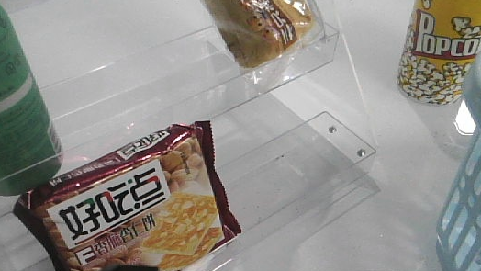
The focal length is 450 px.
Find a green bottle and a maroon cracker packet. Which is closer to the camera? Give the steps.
Green bottle: pixel (12, 139), depth ≈ 28.8 cm
Maroon cracker packet: pixel (146, 205), depth ≈ 32.8 cm
Comparison: 28.8 < 32.8
Answer: green bottle
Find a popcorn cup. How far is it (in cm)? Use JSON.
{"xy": [450, 28], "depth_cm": 47.7}
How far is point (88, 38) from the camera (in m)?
0.630
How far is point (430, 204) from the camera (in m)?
0.463
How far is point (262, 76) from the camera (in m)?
0.392
